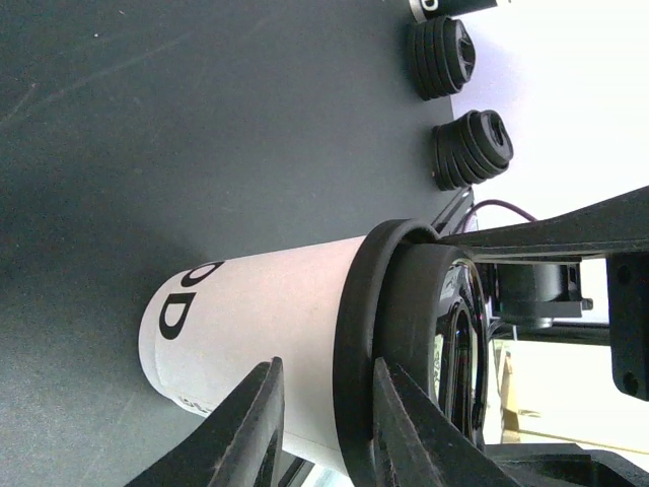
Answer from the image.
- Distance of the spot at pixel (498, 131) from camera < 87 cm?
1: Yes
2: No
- 1: Yes
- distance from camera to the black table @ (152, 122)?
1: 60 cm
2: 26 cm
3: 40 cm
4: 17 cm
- 4: 17 cm
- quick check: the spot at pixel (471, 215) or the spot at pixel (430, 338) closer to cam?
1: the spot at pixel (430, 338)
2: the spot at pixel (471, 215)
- 1: the spot at pixel (430, 338)
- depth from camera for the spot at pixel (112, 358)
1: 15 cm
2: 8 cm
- 1: 15 cm
